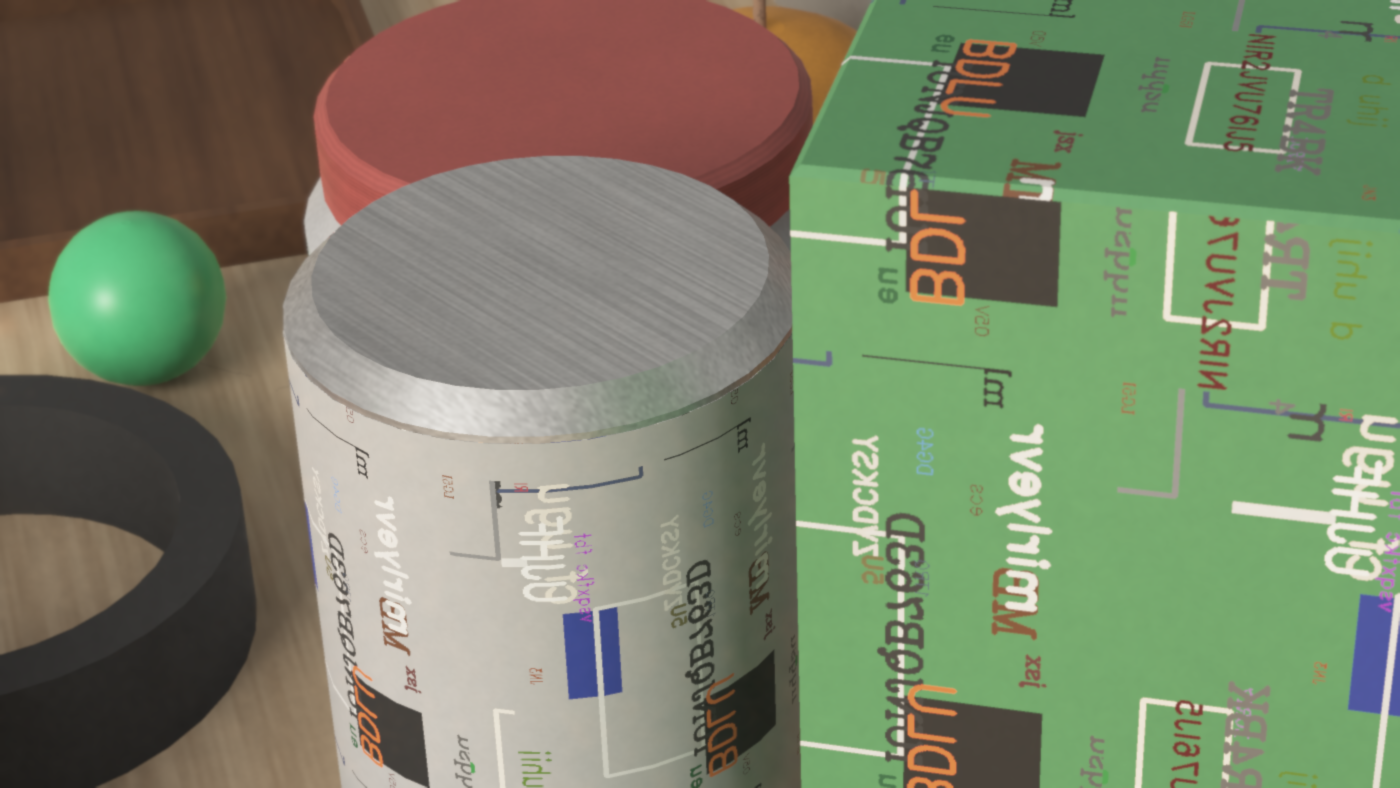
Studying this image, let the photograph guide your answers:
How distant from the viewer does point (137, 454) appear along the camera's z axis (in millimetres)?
530

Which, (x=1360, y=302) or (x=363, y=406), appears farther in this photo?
(x=363, y=406)

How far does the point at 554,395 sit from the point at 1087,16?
0.100 m

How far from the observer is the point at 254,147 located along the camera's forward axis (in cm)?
66.1

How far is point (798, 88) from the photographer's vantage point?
1.489 ft

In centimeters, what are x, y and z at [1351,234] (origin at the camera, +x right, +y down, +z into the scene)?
(5.4, -1.3, 24.6)

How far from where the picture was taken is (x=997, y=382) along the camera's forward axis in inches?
10.34

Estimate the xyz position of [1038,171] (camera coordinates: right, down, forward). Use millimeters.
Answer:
(29, -19, 254)

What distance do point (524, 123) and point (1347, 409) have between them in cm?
21.3

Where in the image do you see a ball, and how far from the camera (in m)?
(137, 298), 0.564 m

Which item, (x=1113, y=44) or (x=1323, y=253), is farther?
(x=1113, y=44)

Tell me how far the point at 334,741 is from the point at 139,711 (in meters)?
0.032

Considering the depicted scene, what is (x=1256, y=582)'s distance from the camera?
267mm

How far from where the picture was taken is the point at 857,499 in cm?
27.3

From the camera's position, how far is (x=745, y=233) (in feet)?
1.262

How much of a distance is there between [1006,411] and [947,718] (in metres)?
0.036

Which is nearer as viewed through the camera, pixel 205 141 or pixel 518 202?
pixel 518 202

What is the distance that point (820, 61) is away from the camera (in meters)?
0.567
